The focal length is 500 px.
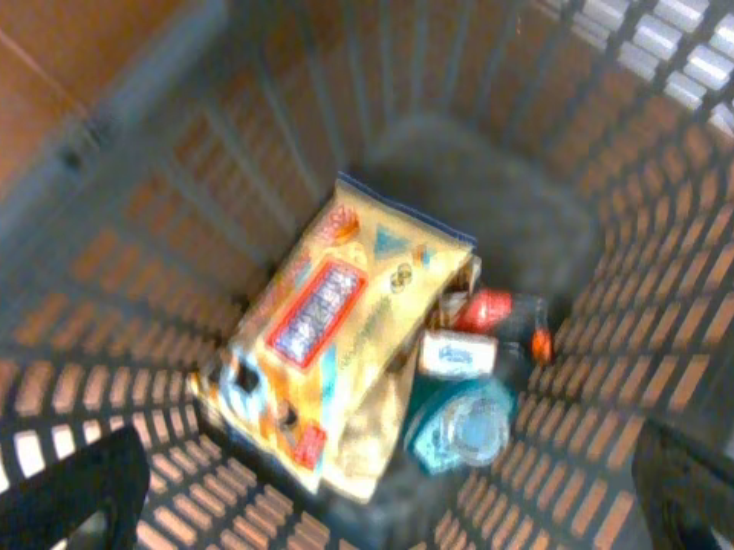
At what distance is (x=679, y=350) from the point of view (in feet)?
0.777

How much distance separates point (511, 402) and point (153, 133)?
0.307 m

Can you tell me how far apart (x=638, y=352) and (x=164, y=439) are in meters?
0.321

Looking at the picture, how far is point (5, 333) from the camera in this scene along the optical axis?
21.7 centimetres

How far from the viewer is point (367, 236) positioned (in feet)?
1.314

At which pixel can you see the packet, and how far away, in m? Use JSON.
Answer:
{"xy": [324, 344], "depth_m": 0.367}

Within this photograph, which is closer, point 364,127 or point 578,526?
point 578,526

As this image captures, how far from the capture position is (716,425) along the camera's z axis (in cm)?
18.5

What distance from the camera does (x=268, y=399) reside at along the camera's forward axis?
361 mm

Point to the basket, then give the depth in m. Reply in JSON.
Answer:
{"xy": [638, 199], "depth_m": 0.387}

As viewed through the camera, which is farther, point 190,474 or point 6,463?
point 190,474

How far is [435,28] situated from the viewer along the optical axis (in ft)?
1.256

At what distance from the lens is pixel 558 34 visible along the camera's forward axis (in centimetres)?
33.3

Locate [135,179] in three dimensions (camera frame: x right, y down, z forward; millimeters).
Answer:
(-105, -44, 232)

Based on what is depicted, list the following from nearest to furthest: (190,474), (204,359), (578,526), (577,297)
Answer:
(578,526), (190,474), (204,359), (577,297)

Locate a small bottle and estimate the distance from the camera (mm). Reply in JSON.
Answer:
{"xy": [462, 420], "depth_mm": 373}

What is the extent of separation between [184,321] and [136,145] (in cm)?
15.3

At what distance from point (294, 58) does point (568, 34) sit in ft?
0.616

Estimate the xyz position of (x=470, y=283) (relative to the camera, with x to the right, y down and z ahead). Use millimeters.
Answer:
(85, 7, 406)

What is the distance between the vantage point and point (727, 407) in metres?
0.186
